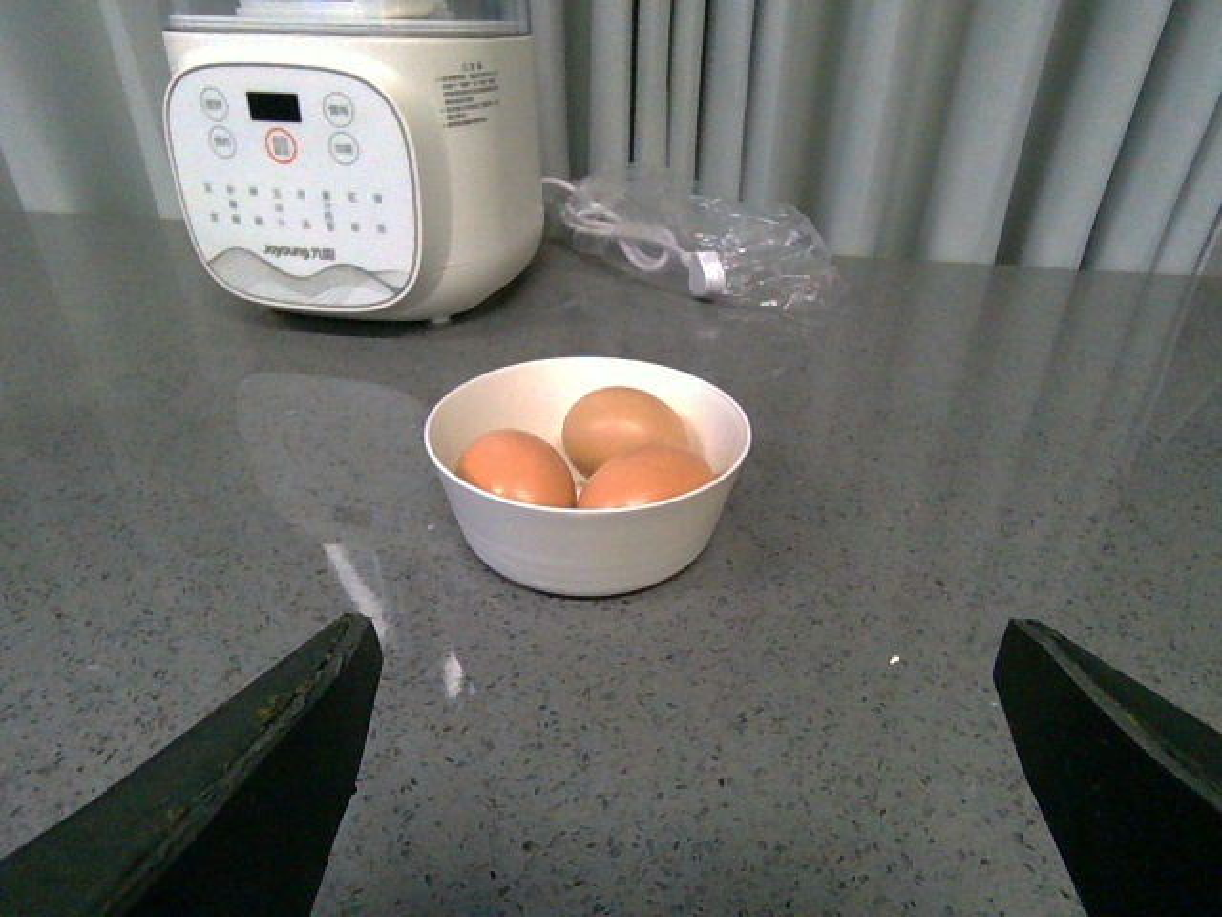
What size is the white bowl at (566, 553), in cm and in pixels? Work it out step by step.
Actual size ≈ 9.7 cm
Edge pixels: (440, 476), (736, 476)
Size in the image = 736 − 440 = 296 px
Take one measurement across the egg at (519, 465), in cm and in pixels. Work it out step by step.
Actual size ≈ 4.1 cm
Edge pixels: (466, 448), (573, 483)
Size in the image = √((573 − 466)² + (483 − 448)²) = 113 px
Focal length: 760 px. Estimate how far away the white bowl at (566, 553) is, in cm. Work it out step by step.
Distance = focal length × actual size / size in the image = 760 × 9.7 / 296 = 24.9 cm
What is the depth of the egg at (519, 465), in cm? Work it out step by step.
Distance = focal length × actual size / size in the image = 760 × 4.1 / 113 = 27.6 cm
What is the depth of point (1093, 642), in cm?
25.5
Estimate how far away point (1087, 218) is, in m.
0.646
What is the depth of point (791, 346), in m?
0.480
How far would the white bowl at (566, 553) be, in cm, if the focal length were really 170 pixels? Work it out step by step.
Distance = focal length × actual size / size in the image = 170 × 9.7 / 296 = 5.6 cm
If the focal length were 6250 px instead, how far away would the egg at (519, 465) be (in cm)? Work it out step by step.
Distance = focal length × actual size / size in the image = 6250 × 4.1 / 113 = 226.8 cm
